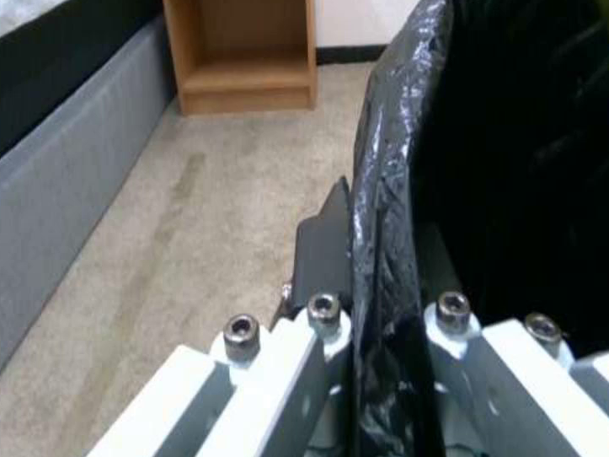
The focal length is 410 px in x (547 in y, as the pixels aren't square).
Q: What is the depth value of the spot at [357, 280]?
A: 96 millimetres.
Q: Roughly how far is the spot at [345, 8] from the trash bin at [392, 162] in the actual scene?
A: 1385 millimetres.
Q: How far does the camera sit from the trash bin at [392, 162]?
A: 101 millimetres.
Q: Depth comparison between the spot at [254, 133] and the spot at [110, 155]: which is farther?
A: The spot at [254, 133].
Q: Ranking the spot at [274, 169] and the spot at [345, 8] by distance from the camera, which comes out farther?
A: The spot at [345, 8].
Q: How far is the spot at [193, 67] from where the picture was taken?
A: 1260 millimetres.
